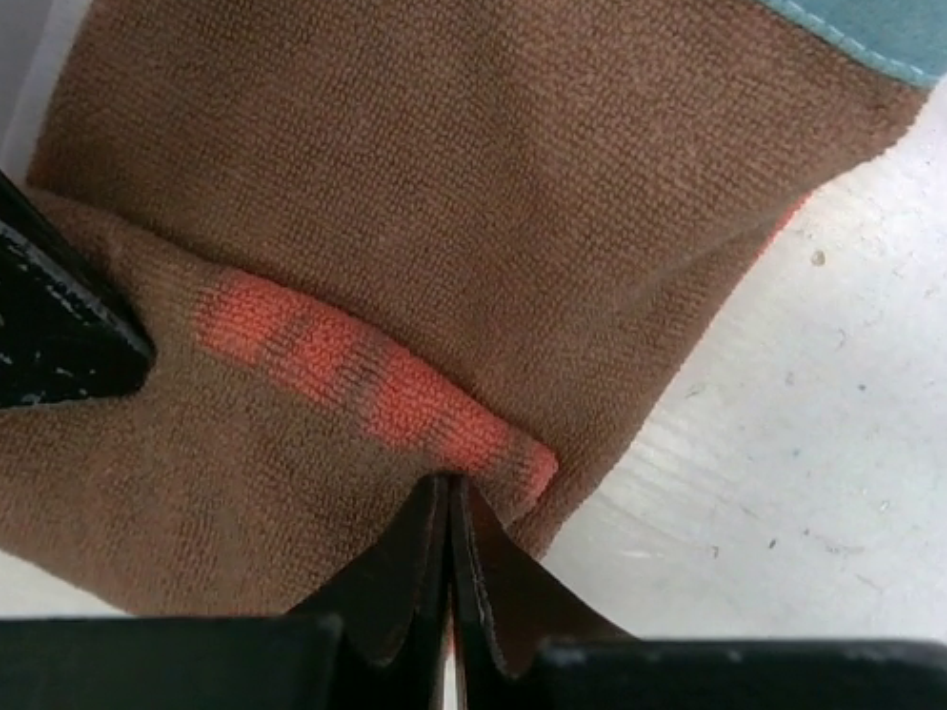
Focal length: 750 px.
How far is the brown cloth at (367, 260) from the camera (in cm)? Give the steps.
Real size ≈ 12.9 cm
Endpoints: (54, 103), (652, 403)
Size in the image = √((652 - 54)² + (403 - 103)²) = 669 px
Distance from the camera = focal length · real size / size in the image = 750 · 12.9 / 669 = 14.5 cm
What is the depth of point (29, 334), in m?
0.122
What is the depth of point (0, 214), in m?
0.106
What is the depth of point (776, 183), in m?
0.125
